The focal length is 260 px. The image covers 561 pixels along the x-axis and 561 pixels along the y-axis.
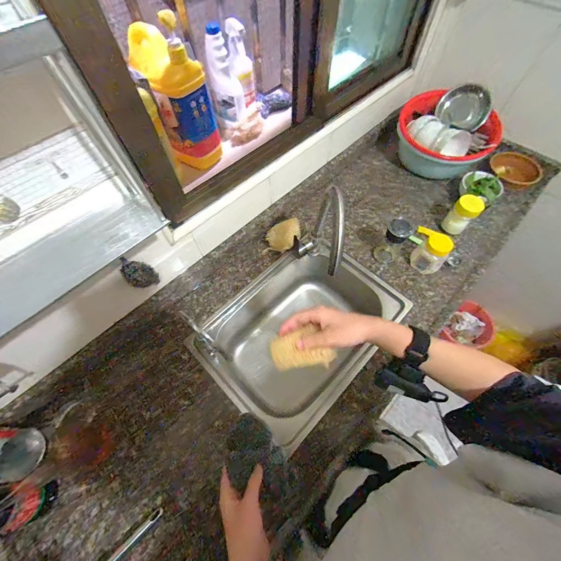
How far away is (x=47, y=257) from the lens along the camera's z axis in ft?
1.29

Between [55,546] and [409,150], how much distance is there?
1.29 metres

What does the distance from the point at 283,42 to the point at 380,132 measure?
1.467ft

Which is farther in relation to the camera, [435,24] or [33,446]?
[435,24]

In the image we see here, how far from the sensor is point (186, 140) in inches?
23.92

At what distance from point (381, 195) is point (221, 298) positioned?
0.62 metres

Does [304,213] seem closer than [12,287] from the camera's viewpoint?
No

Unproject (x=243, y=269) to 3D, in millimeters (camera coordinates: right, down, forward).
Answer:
(-104, -31, 741)

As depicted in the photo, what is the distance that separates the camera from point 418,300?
69.3 centimetres

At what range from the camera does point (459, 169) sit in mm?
807

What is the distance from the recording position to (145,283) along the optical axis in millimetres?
529

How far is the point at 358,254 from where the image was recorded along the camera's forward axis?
765 mm

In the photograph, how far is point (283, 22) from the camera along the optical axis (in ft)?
2.58

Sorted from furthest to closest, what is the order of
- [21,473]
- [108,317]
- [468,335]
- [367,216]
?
1. [468,335]
2. [367,216]
3. [108,317]
4. [21,473]

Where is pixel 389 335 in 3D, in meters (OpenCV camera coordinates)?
(0.153, 0.077, 0.368)

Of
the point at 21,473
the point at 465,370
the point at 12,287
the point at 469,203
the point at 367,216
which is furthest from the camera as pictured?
the point at 367,216

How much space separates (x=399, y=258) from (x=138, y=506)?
820 mm

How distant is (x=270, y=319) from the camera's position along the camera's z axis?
32.95 inches

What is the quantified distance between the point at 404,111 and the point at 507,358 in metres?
1.25

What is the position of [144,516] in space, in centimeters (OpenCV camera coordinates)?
(-25.5, 44.4, 49.7)

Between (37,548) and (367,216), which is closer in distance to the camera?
(37,548)

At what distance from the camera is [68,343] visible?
57.5cm

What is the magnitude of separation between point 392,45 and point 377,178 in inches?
17.81
